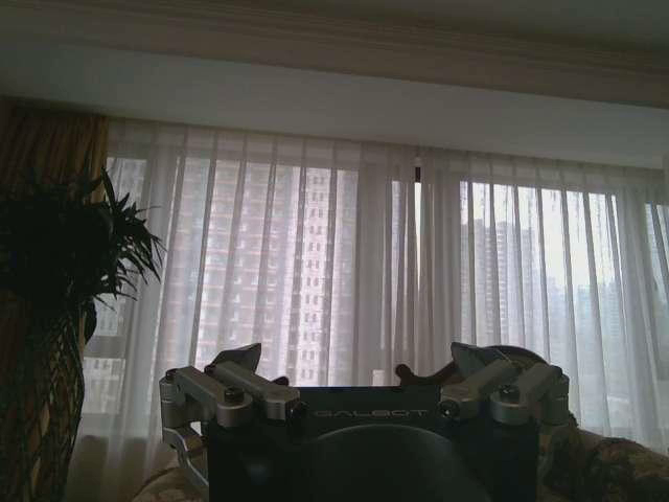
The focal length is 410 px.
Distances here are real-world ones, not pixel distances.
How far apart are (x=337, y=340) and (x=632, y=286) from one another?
6.525ft

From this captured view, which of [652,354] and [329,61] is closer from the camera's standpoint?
[329,61]

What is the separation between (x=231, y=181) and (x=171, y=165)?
1.229 feet

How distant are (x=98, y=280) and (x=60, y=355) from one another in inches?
13.01

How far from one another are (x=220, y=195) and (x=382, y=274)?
3.587 ft

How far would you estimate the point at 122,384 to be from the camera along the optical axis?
7.417ft

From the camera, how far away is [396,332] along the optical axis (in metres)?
2.46

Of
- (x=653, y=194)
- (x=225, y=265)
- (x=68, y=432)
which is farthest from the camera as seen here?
(x=653, y=194)

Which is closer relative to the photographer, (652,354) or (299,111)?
(299,111)

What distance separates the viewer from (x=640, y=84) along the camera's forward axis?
1.93 metres

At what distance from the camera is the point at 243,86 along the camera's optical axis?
6.376 feet

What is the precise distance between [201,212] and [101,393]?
114.6 cm

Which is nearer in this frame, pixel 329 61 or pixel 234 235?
pixel 329 61

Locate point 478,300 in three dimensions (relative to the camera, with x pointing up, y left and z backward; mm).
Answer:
(-287, -883, -2573)

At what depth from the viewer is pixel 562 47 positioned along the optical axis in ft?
6.17

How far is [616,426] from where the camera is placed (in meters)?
2.50

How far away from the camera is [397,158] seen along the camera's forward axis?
2.67 metres

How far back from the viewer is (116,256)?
68.40 inches

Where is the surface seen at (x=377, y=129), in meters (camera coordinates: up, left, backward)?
(0.715, -0.233, -2.346)

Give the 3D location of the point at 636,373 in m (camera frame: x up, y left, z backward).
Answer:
(-0.752, -1.885, -2.575)

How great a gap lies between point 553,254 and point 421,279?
907mm

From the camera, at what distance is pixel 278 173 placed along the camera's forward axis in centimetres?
255.6

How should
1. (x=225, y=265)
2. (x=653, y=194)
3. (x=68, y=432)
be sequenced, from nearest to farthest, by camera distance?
(x=68, y=432) < (x=225, y=265) < (x=653, y=194)
